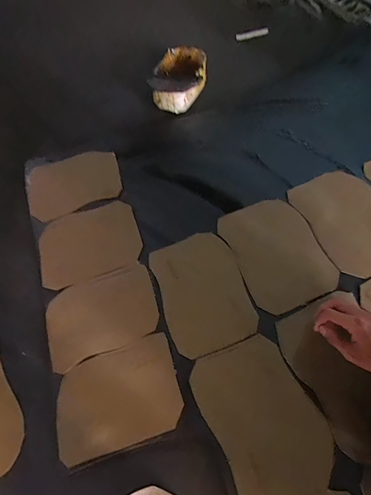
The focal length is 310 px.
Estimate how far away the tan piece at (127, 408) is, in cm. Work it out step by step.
Edges: (56, 427), (177, 380)
True size: about 23.8 cm
Size in pixels = sqrt((177 - 56)^2 + (427 - 380)^2) = 130 px
Distance from the camera = focal length * true size / size in pixels = 310 * 23.8 / 130 = 56.8 cm
